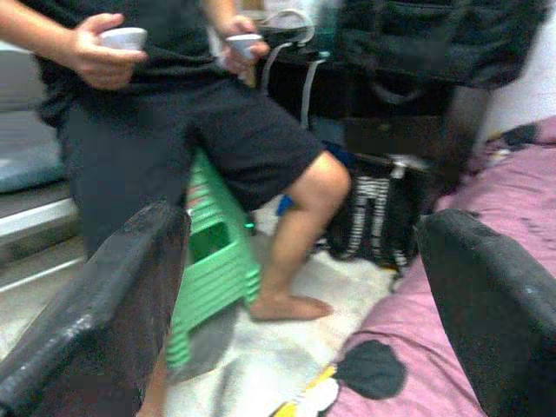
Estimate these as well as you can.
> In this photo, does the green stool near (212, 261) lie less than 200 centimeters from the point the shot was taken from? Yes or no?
Yes
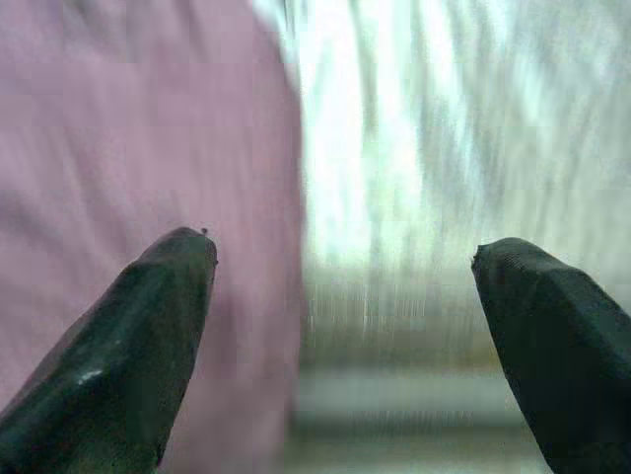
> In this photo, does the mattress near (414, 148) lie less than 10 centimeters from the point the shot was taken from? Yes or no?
No
